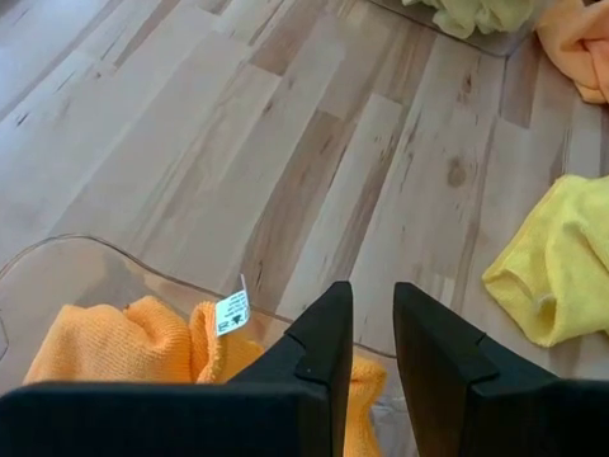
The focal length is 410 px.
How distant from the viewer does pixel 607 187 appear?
35.8 centimetres

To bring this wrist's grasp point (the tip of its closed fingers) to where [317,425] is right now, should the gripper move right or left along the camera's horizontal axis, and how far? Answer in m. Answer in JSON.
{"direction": "left", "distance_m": 0.018}

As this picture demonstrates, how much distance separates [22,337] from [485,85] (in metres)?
0.491

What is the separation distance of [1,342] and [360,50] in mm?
412

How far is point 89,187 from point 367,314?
0.798 feet

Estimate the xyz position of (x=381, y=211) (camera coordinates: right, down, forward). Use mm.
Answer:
(70, -15, 368)

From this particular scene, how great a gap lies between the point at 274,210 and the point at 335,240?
0.058 meters

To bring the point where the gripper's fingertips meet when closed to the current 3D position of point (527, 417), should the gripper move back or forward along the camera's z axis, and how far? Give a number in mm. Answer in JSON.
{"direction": "back", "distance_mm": 65}

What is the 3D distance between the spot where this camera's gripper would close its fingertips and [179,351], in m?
0.155

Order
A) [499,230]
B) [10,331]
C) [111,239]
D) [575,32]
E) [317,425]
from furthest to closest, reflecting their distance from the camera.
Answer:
[575,32]
[499,230]
[111,239]
[10,331]
[317,425]

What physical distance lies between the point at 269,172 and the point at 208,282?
112 millimetres

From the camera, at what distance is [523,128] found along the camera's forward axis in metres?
0.436

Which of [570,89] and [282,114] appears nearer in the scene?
[282,114]

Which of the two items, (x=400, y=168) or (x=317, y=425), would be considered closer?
(x=317, y=425)

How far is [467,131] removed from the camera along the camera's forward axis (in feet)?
1.388

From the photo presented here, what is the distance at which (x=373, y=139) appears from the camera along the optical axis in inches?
15.80

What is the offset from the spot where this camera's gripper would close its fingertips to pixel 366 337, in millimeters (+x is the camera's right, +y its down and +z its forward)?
(29, 65, 210)

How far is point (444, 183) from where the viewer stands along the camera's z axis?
390mm

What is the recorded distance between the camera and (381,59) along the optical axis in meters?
0.449

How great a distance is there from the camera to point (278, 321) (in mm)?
314

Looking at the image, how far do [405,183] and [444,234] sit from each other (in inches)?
2.38

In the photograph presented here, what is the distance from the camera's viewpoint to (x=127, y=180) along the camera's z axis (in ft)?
1.139

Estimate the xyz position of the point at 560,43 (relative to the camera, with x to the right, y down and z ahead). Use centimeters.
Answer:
(30.6, -22.1, 46.5)

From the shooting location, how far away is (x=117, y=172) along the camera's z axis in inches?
13.77

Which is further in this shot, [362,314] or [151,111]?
[151,111]

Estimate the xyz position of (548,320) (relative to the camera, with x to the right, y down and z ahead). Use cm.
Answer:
(20.6, 7.8, 32.7)

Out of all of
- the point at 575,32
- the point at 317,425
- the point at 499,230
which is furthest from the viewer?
the point at 575,32
